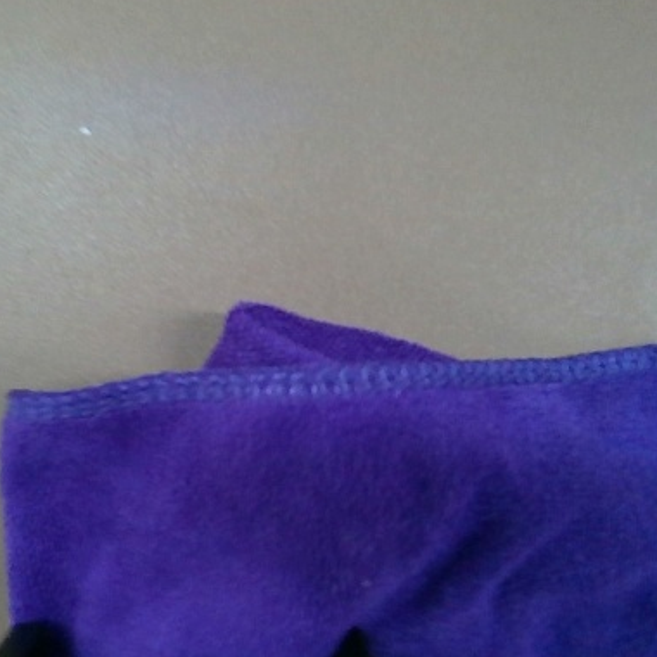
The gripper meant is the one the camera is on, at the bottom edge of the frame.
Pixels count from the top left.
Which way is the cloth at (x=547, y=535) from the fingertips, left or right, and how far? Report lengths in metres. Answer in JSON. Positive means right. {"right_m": 0.075}
